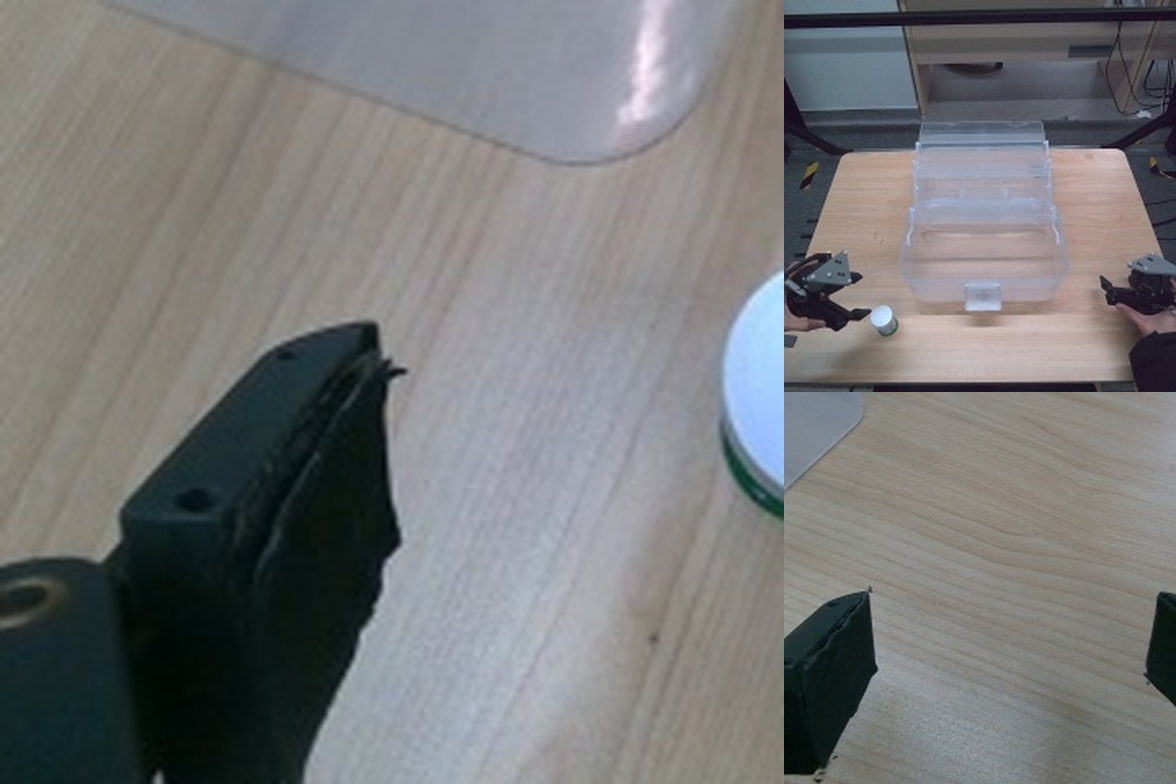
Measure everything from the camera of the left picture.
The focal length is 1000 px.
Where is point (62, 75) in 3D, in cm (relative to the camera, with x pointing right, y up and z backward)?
(-7.9, 7.8, -26.1)

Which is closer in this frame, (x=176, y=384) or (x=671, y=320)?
(x=671, y=320)

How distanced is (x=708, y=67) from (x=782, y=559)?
0.104m

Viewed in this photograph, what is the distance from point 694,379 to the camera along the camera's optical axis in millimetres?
200

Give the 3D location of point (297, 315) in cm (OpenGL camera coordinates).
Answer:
(-2.0, 1.7, -23.0)

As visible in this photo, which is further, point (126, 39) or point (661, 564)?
point (126, 39)

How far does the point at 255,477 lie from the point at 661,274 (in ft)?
0.487

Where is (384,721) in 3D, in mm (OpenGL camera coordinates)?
(0, -66, -208)

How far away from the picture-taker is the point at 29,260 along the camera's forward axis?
253mm

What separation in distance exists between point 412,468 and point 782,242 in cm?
9.1

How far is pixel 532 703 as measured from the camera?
19.9 centimetres

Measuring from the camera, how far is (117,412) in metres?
0.239

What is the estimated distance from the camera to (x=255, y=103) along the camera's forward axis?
0.245m

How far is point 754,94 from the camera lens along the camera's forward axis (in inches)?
8.15

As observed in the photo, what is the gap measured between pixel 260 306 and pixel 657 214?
0.091 m

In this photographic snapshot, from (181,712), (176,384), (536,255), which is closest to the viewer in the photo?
(181,712)

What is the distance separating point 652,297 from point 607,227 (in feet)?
0.061

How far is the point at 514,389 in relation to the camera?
212 millimetres

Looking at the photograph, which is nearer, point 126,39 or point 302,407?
point 302,407

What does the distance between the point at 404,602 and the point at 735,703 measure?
2.72 inches

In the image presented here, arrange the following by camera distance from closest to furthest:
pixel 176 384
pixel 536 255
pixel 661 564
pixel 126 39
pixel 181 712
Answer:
1. pixel 181 712
2. pixel 661 564
3. pixel 536 255
4. pixel 176 384
5. pixel 126 39

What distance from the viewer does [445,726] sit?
0.668 feet

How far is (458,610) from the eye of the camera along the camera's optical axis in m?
0.207
